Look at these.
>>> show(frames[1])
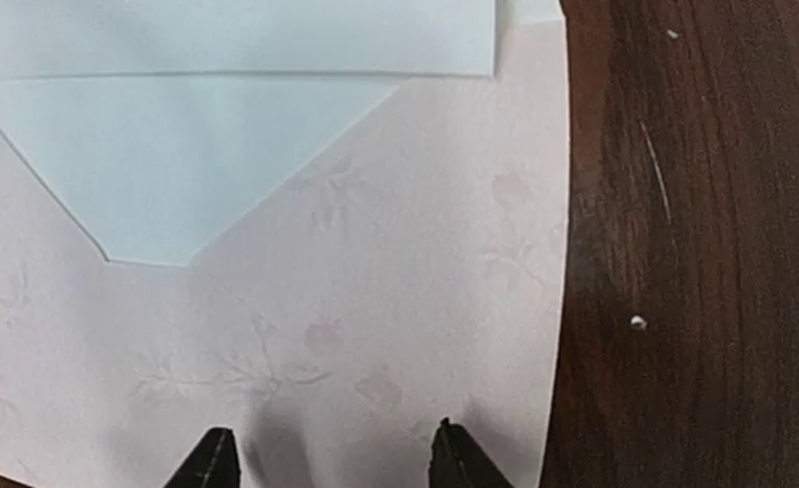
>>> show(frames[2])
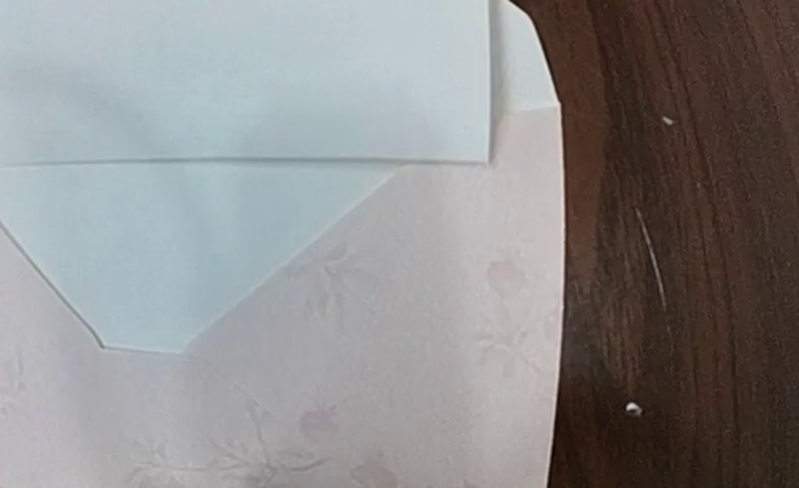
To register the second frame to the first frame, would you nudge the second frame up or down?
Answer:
up
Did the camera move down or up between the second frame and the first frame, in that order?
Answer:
down
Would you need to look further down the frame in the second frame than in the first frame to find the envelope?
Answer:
yes
